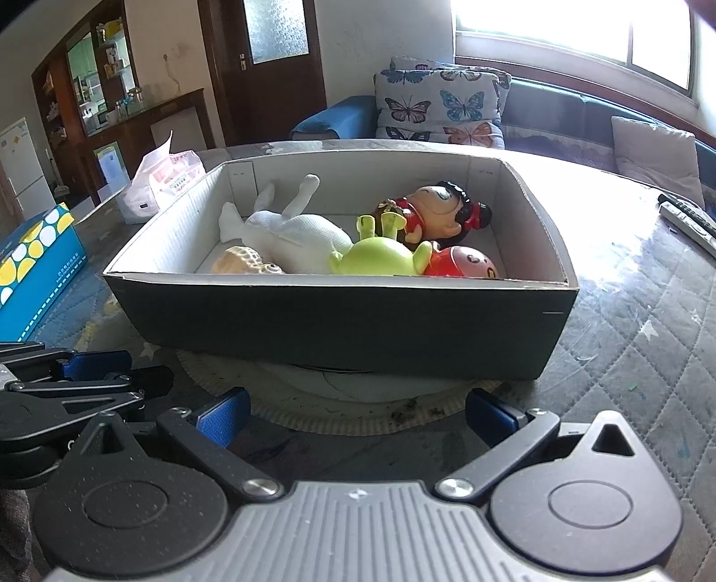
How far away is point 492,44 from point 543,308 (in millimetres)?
2489

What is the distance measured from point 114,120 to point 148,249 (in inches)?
100.71

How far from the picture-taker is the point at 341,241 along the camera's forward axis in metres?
0.221

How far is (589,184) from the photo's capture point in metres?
0.381

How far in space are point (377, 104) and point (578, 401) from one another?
1669mm

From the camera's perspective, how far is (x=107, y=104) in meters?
2.130

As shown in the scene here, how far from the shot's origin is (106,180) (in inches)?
113.55

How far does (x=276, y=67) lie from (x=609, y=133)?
216.4 cm

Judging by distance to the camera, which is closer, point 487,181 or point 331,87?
point 487,181

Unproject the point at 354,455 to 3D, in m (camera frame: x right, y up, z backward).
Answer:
(-0.001, -0.074, -0.159)

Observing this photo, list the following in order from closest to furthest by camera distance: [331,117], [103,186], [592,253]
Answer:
[592,253] → [331,117] → [103,186]

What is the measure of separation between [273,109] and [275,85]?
18.8 centimetres

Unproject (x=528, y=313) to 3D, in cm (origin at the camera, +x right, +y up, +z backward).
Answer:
(8.0, -0.2, -14.1)

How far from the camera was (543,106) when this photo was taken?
1286 mm

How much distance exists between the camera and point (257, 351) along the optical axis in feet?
0.625

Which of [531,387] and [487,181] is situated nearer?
[531,387]

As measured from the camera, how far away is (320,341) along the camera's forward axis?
0.569ft

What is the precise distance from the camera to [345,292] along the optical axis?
0.146 meters

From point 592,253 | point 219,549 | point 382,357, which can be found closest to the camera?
point 219,549

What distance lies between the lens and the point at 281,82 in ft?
6.259

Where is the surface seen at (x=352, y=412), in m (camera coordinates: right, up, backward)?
(-0.002, -0.056, -0.177)

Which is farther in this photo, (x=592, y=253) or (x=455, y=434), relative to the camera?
(x=592, y=253)

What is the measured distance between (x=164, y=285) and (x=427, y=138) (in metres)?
1.467
